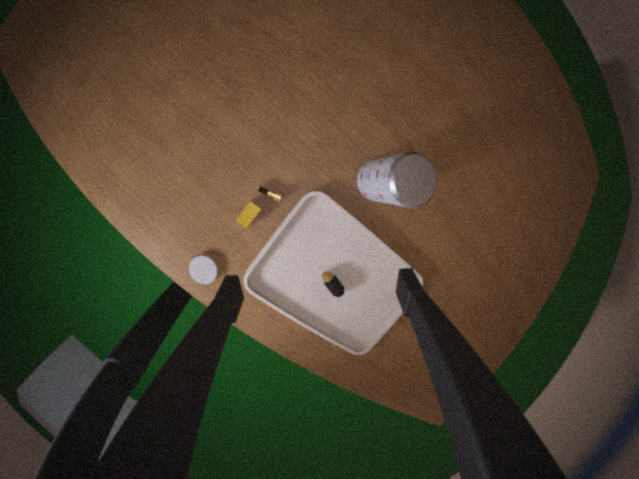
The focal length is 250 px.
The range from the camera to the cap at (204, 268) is 0.356 meters.
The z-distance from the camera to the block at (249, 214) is 0.343 meters.
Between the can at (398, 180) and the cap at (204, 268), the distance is 0.300 meters.
